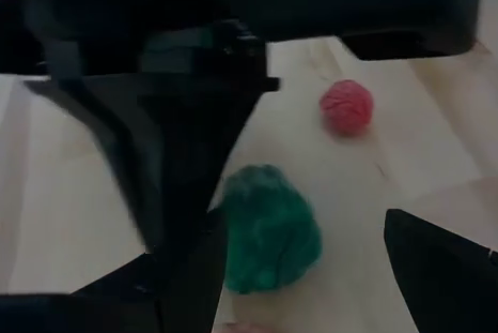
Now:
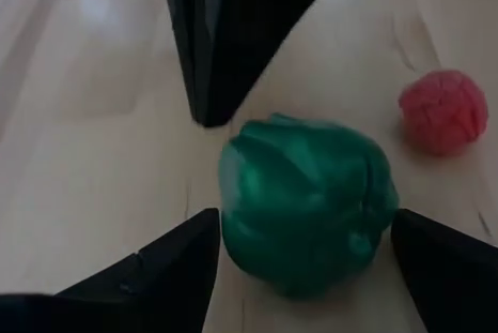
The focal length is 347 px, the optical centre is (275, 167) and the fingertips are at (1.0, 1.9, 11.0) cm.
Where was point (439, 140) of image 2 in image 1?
[347, 125]
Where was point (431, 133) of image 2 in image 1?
[341, 121]
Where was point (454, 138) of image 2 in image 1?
[356, 122]
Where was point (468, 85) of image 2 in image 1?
[359, 89]
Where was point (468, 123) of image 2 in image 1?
[362, 112]
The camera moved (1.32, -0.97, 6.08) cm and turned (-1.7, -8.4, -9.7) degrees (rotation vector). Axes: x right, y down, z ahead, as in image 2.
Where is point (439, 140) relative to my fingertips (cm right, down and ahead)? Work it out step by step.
Match in image 1: (347, 125)
Lens distortion: small
With the camera's turn undone = (347, 125) rotated by (1.7, 8.4, 9.7) degrees = (410, 130)
Shift in x = 410 - 439 = -29 px
Pixels from centre = 410 - 275 = 135 px
Depth = (focal length · move right - pixels from centre · move ahead) / shift = (347 · 1.32 - 135 · 6.08) / (-29) = (458.04 - 820.8) / (-29) = -362.76 / (-29) = 12.5 cm
Right of the camera = (x - centre x) · depth / focal length = (439 - 275) · 12.5 / 347 = 5.9 cm
Down from the camera = (y - centre y) · depth / focal length = (140 - 167) · 12.5 / 347 = -1.0 cm
Offset = (right, down, depth) - fingertips = (5.9, -1.0, 12.5) - (1.0, 1.9, 11.0) = (4.9, -2.9, 1.5) cm
Would closing now pinch that exact spot? no
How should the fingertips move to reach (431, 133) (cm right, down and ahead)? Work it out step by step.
Match in image 1: (341, 121)
Lens distortion: small
With the camera's turn undone = (341, 121) rotated by (1.7, 8.4, 9.7) degrees = (404, 125)
Shift in x = 404 - 431 = -27 px
Pixels from centre = 404 - 275 = 129 px
Depth = (focal length · move right - pixels from centre · move ahead) / shift = (347 · 1.32 - 129 · 6.08) / (-27) = (458.04 - 784.32) / (-27) = -326.28 / (-27) = 12.1 cm
Right of the camera = (x - centre x) · depth / focal length = (431 - 275) · 12.1 / 347 = 5.4 cm
Down from the camera = (y - centre y) · depth / focal length = (133 - 167) · 12.1 / 347 = -1.2 cm
Offset = (right, down, depth) - fingertips = (5.4, -1.2, 12.1) - (1.0, 1.9, 11.0) = (4.4, -3.1, 1.1) cm
Would closing now pinch that exact spot? no
